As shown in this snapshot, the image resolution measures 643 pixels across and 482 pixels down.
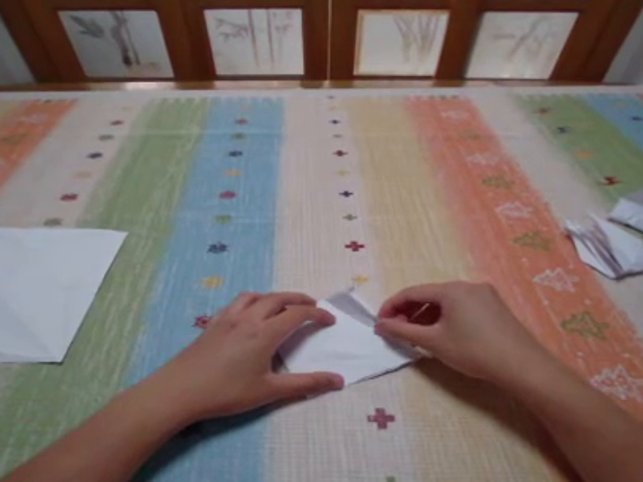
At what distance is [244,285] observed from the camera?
487mm

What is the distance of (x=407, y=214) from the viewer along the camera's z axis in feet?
1.908

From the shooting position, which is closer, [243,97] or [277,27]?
[243,97]

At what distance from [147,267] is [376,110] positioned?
1.680 ft

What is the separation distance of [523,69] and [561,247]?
2.128 meters

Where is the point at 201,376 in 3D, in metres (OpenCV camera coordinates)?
(-0.082, 0.123, 0.330)

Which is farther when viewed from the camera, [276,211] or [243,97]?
[243,97]

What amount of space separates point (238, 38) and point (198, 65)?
257 millimetres

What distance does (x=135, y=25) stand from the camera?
81.54 inches

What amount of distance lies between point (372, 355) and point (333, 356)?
33 millimetres

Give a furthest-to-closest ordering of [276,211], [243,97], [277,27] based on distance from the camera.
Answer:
1. [277,27]
2. [243,97]
3. [276,211]

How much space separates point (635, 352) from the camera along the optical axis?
16.80 inches

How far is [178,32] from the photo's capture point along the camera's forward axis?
7.124ft

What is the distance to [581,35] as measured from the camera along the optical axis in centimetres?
208.6

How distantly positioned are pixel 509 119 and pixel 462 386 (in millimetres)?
594

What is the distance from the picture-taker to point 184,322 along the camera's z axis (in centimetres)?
44.4

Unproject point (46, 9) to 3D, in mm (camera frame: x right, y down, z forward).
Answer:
(-1088, -1211, 1974)

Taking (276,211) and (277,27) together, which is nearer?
(276,211)

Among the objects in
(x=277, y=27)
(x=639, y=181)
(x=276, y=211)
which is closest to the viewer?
(x=276, y=211)

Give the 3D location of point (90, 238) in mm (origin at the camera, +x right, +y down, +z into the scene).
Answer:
(-255, -2, 539)

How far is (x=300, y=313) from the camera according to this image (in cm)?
40.2

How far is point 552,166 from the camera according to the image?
2.215 ft

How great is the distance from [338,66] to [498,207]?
202.4 centimetres
